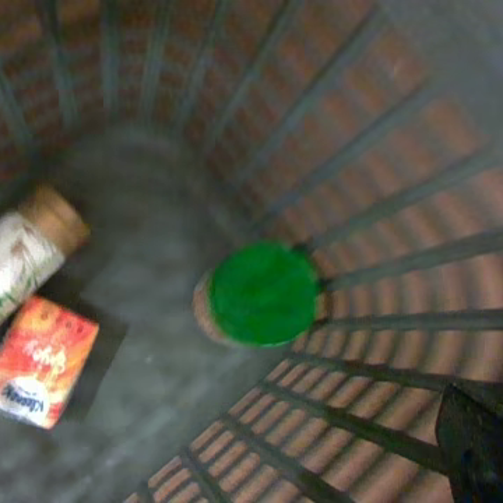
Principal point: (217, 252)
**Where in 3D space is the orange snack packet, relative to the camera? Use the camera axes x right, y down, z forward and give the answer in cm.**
[-12.3, 8.3, 29.9]

